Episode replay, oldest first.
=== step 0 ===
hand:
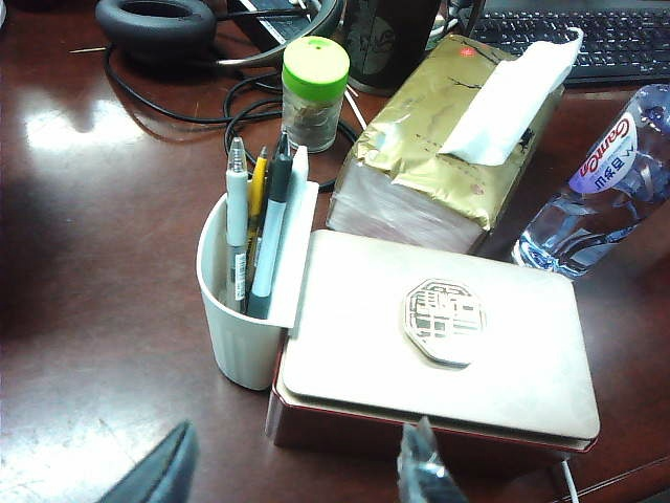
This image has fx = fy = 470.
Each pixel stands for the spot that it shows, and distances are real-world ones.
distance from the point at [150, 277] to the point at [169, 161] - 4.2 inches
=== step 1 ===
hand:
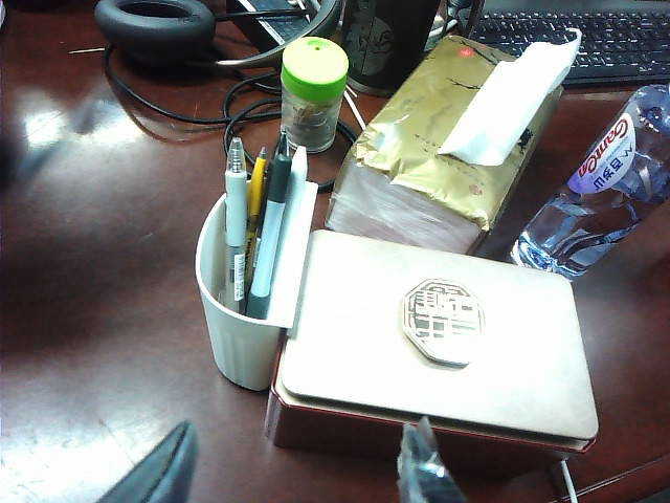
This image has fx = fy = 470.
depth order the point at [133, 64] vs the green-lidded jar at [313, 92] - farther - the point at [133, 64]
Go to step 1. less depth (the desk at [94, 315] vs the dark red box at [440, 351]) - the dark red box
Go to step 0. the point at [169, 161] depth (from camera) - 15.2 inches
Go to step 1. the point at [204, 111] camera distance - 16.7 inches
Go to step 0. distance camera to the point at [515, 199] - 17.1 inches
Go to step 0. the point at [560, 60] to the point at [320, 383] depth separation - 3.7 inches
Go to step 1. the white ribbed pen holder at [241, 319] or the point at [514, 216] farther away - the point at [514, 216]
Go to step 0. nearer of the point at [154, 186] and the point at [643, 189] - the point at [643, 189]
